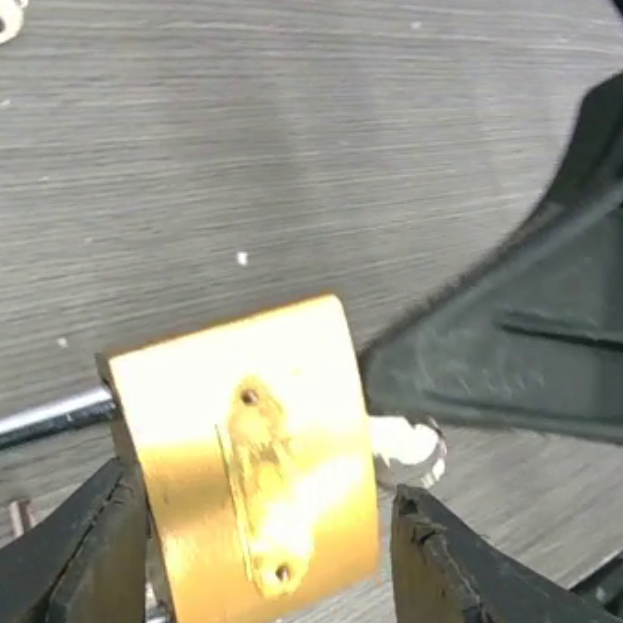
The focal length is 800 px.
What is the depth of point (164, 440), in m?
0.149
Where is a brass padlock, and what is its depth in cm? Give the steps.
Pixel: (241, 427)
Edge pixels: (217, 326), (289, 612)
Size in pixels = sqrt((289 - 217)^2 + (612 - 326)^2) = 295 px
Physical size: about 6.0 cm
Depth = focal length * physical size / size in pixels = 800 * 6.0 / 295 = 16.3 cm
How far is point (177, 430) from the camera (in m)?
0.150
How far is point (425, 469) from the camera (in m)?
0.185
